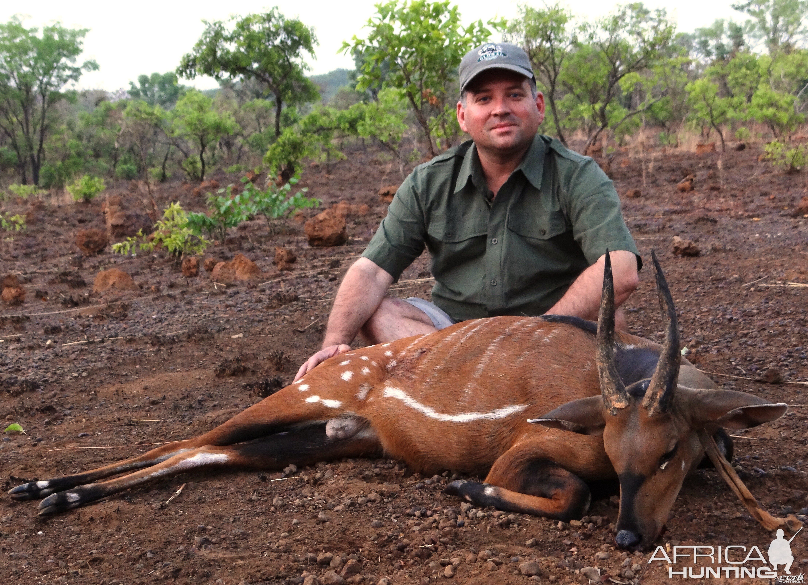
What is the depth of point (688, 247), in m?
7.43
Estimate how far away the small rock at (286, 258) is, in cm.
871.1
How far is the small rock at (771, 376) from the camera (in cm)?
406.2
